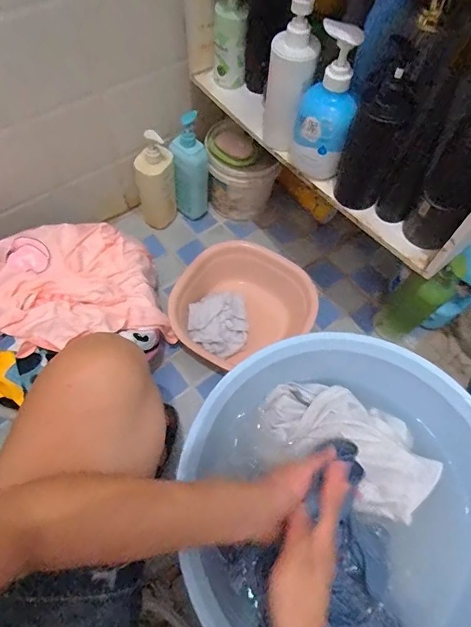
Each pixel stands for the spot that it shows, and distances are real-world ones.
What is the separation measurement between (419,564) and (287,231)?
72.9 centimetres

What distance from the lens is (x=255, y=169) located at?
844mm

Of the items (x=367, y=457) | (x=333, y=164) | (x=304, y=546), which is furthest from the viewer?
(x=333, y=164)

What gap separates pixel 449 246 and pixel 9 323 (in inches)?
25.97

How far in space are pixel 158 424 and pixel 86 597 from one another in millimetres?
171

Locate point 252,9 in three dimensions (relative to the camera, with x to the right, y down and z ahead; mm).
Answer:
(28, -487, 617)

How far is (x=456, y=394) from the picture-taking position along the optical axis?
50.1 centimetres

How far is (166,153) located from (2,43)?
31.4 cm

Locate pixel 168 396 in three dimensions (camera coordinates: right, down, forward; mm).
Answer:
(-133, 166, 771)

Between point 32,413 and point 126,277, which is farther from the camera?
point 126,277

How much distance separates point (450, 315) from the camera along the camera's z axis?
0.827 metres

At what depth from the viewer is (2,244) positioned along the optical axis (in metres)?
0.715

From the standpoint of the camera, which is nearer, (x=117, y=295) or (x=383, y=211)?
(x=383, y=211)

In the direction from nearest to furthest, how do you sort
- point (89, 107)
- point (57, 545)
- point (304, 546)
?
point (57, 545), point (304, 546), point (89, 107)

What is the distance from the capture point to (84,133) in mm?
773

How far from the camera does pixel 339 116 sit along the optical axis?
0.525 m

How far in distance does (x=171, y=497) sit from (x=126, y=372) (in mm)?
119

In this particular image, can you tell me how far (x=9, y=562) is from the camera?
0.902 ft

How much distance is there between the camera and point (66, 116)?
72.2 centimetres

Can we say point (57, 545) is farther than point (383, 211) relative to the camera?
No

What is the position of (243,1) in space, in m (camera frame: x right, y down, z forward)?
(0.012, -0.495, 0.613)

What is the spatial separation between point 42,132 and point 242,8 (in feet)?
1.325

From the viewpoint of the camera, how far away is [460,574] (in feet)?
1.528
